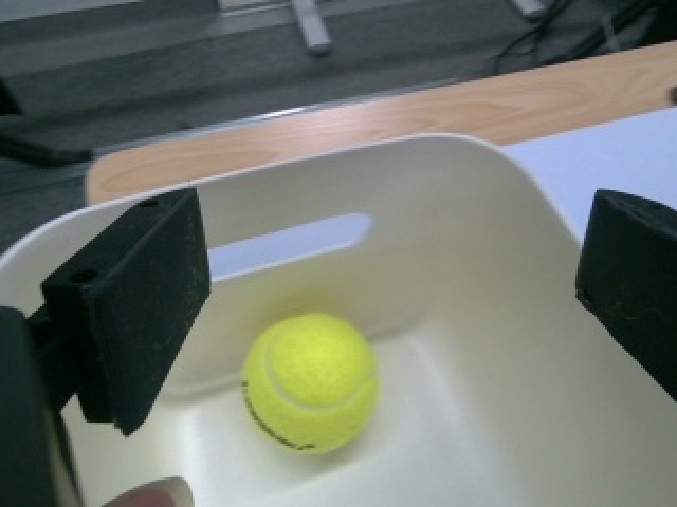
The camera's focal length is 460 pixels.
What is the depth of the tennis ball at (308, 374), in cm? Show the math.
Real size ≈ 6.4 cm
Edges: (297, 318), (324, 451)
Size in pixels = √((324 - 297)² + (451 - 318)²) = 136 px
Depth = focal length × real size / size in pixels = 460 × 6.4 / 136 = 21.6 cm
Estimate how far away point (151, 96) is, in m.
1.345
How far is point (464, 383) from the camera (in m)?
0.257
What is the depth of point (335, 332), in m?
0.227
